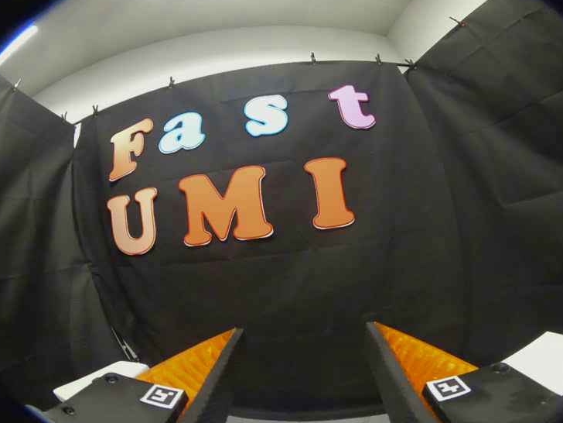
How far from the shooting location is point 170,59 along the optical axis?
4.997ft

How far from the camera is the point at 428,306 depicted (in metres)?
0.93

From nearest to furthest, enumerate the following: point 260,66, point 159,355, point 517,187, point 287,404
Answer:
point 517,187 < point 287,404 < point 159,355 < point 260,66

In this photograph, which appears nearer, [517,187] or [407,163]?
[517,187]

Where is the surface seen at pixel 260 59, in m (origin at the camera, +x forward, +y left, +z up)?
(1.461, 0.174, 1.217)

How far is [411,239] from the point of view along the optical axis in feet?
3.36

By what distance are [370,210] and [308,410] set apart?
1.22 m

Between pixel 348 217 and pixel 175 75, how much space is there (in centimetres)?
162.5

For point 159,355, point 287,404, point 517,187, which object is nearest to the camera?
point 517,187

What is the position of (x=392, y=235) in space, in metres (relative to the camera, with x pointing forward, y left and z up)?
(1.039, -0.489, -0.115)

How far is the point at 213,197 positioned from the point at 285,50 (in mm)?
1345

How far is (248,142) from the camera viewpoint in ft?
3.91

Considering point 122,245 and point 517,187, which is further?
point 122,245

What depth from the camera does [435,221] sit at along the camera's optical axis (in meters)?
1.03

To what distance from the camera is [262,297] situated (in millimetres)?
1018

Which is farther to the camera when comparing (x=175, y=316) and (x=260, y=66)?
(x=260, y=66)

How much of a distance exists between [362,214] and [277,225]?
0.38 m

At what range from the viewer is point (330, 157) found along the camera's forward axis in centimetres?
115.2

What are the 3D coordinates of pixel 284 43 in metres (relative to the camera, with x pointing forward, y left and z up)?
(1.505, 0.017, 1.451)

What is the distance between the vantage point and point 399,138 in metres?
1.17

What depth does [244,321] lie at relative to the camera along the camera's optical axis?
3.311ft

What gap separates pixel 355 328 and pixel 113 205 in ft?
4.63

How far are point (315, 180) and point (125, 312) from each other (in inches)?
50.78
